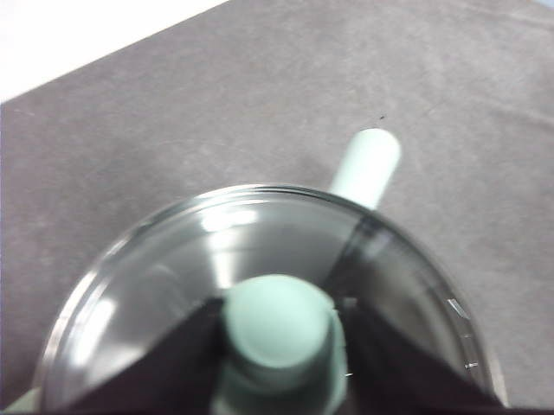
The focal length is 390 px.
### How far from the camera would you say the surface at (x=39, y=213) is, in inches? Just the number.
13.4

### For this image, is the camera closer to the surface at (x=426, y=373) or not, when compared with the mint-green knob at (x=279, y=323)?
Yep.

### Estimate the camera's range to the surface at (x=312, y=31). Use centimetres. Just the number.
51.7

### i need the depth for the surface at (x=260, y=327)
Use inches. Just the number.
4.0

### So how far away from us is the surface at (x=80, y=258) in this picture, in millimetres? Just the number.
319

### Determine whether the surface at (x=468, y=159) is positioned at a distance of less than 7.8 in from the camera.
Nope.

